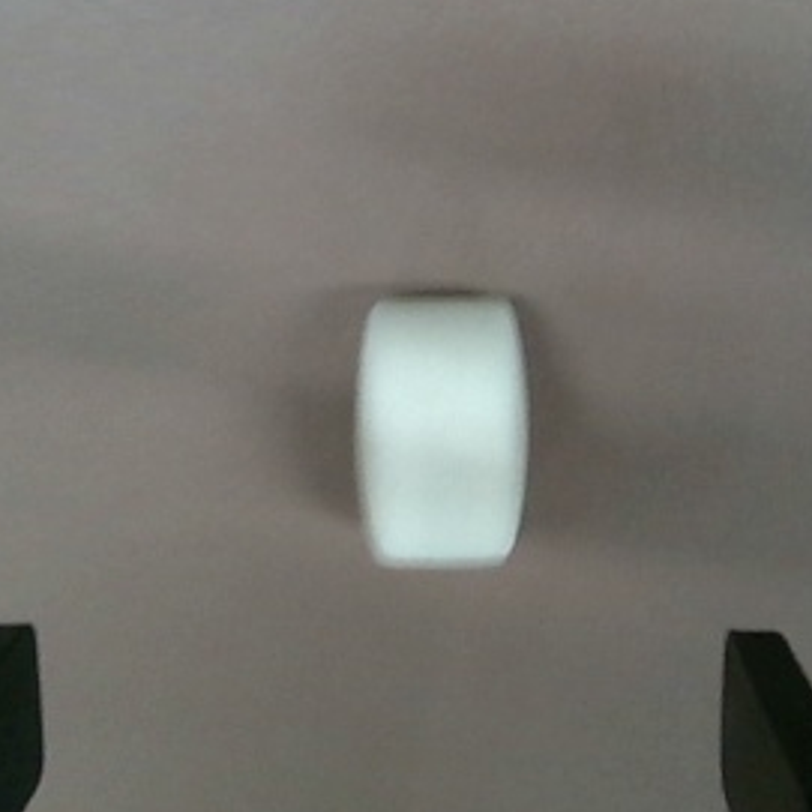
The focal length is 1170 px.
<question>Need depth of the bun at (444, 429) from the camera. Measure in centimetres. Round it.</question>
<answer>25 centimetres</answer>
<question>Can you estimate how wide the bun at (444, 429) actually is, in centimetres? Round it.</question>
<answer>4 centimetres</answer>
